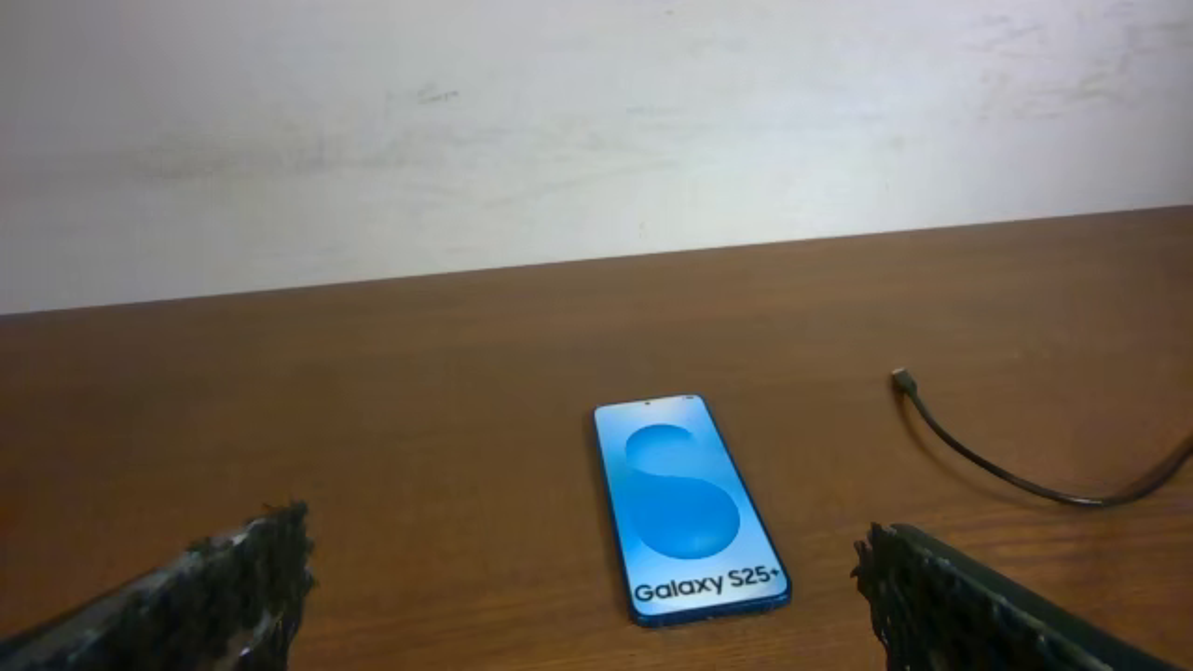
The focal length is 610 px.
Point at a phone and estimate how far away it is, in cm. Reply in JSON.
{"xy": [701, 567], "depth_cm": 29.4}
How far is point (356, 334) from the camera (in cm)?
51.5
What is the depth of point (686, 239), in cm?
63.9
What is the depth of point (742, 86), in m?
0.570
